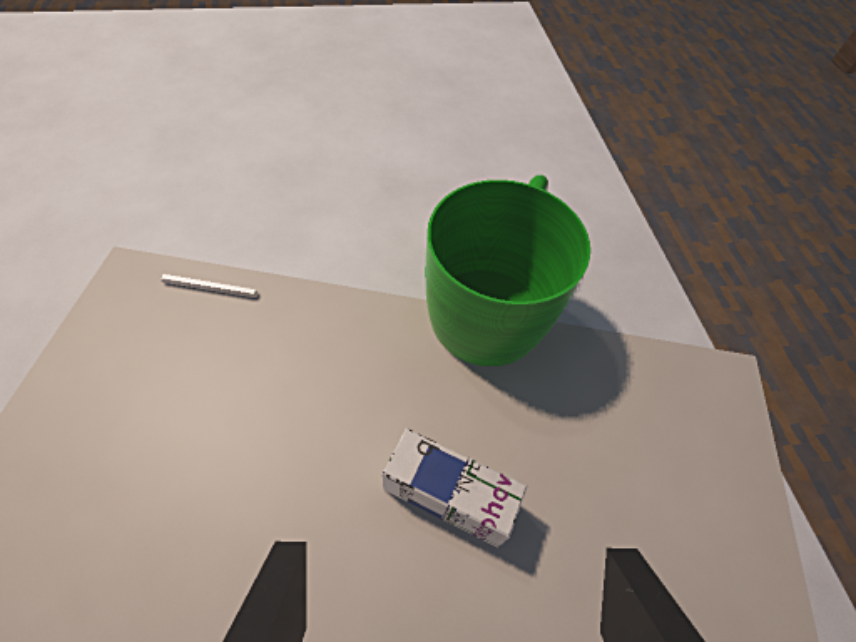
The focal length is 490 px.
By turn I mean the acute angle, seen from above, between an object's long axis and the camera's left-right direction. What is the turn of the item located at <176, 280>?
Roughly 9 deg
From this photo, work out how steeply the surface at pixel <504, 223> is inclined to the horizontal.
Roughly 87 deg
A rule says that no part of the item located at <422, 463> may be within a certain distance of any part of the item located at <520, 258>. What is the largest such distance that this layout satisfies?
Roughly 5.3 cm
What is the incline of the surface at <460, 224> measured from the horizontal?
Roughly 88 deg
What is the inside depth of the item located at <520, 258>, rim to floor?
Roughly 6.6 cm
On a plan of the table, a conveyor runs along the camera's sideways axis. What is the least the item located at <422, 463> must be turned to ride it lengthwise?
Roughly 25 deg
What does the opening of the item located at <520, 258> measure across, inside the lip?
Roughly 7.2 cm
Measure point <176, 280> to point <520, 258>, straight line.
Roughly 19.6 cm
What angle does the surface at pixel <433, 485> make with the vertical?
Roughly 89 deg
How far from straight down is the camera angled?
Roughly 32 deg
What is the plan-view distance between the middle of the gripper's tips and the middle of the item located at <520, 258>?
Roughly 14.6 cm
